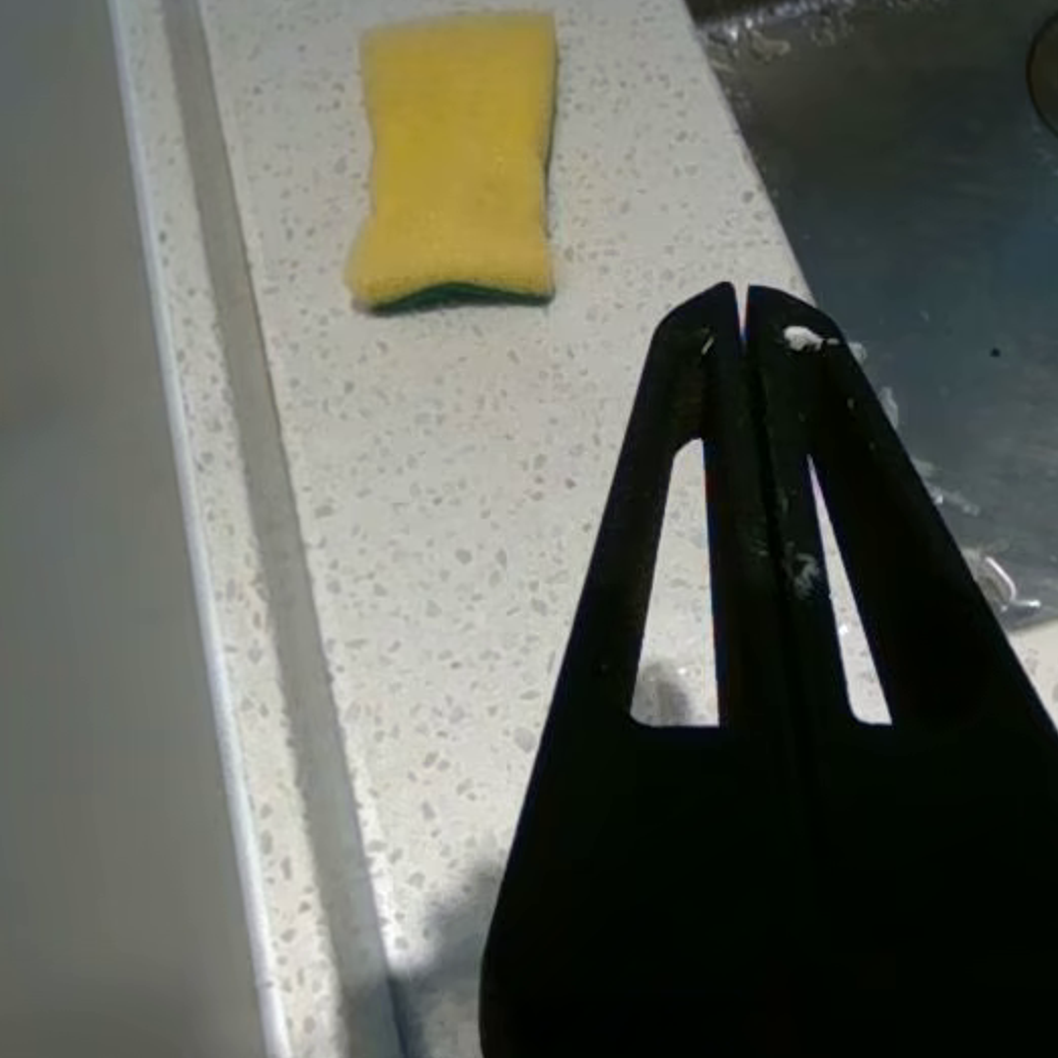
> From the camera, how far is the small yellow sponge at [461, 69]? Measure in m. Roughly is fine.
Approx. 0.39 metres
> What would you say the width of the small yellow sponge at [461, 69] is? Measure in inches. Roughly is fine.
Approx. 2 inches
